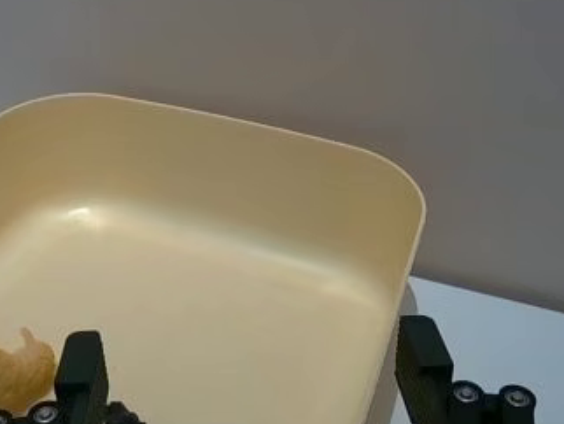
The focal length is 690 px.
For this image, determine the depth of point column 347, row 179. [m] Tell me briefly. The z-distance from the camera to point column 347, row 179 is 0.370m.
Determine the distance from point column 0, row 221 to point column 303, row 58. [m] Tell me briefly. Going straight from point column 0, row 221 to point column 303, row 58 covers 0.202m.
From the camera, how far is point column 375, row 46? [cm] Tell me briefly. Along the camera's viewing axis, point column 375, row 46 is 34.7cm out.
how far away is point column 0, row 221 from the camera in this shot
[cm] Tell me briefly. In camera coordinates, point column 0, row 221 has a depth of 40.0cm.
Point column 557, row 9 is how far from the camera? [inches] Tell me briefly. Relative to the camera, point column 557, row 9 sits at a depth of 12.4in.
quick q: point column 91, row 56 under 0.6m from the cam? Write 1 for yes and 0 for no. 1
